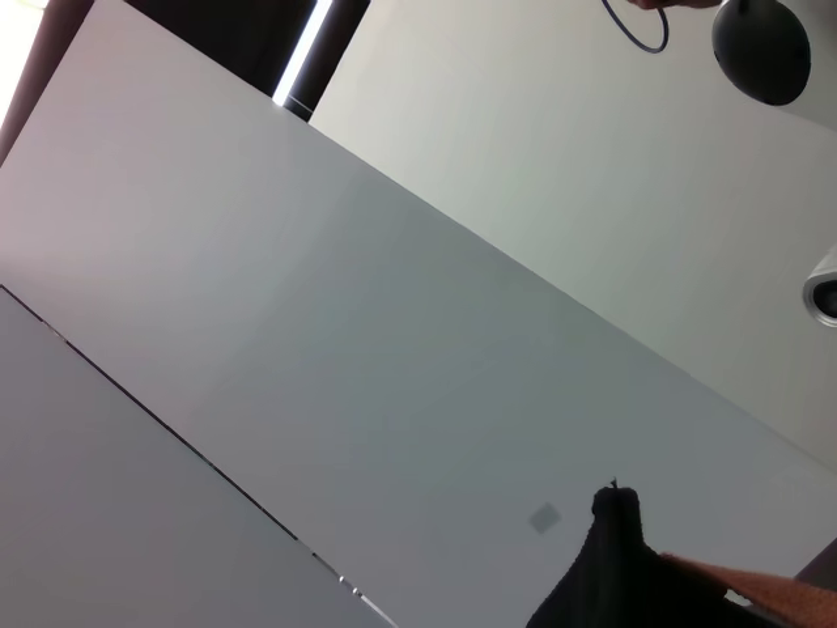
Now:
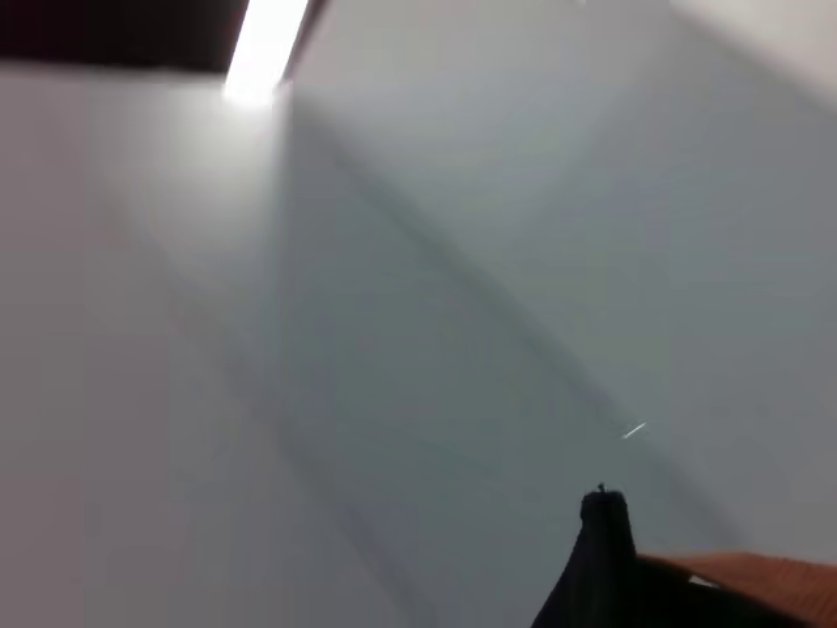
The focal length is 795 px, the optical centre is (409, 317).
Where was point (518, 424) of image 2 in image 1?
[238, 589]
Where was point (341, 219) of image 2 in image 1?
[25, 389]
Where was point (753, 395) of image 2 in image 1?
[459, 518]
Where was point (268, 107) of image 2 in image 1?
out of view
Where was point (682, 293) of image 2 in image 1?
[385, 428]
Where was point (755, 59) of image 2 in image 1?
[419, 213]
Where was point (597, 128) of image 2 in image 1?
[290, 279]
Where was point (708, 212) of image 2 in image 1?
[398, 350]
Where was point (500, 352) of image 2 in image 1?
[215, 512]
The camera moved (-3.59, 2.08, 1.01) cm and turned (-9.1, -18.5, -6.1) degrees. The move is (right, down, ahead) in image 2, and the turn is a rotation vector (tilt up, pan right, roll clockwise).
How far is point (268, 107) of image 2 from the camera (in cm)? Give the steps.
Same point in image 1: out of view, so can't triangulate
Estimated depth ≈ 107.6 cm
